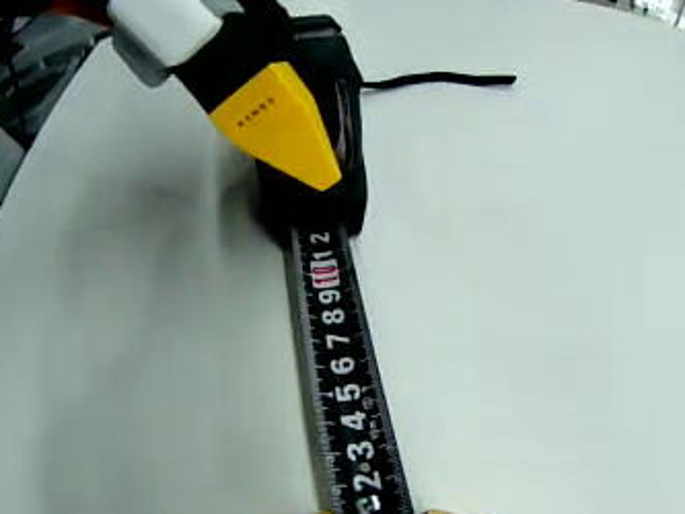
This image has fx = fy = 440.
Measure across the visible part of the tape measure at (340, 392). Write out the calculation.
Real size ~ 2.4 cm
Edges: (307, 401), (379, 383)
Size in pixels = sqrt((379 - 307)**2 + (401 - 383)**2) = 74 px
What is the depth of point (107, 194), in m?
0.21
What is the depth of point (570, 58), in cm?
35.2
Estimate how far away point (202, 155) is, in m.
0.23
